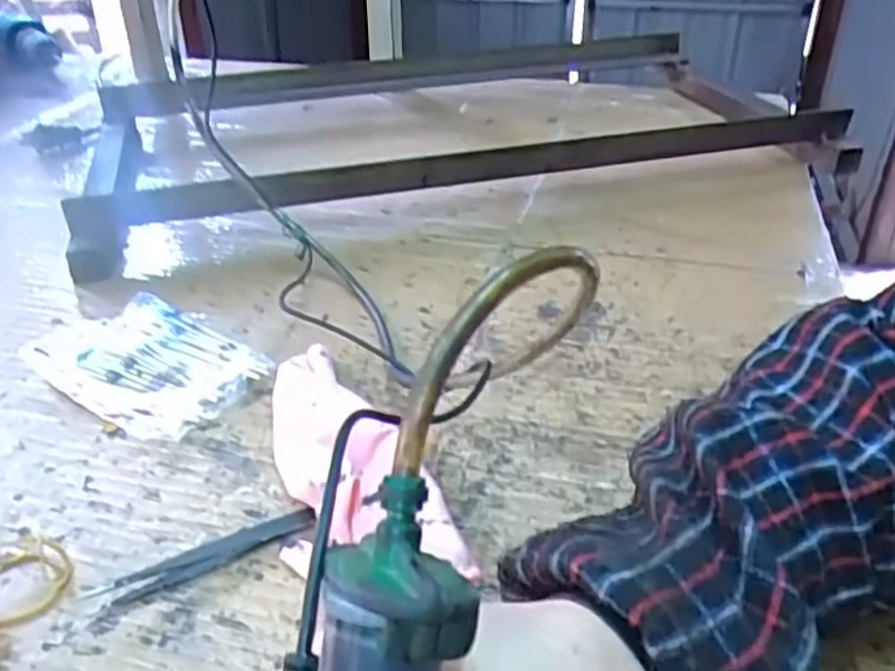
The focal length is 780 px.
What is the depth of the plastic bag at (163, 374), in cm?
43.9
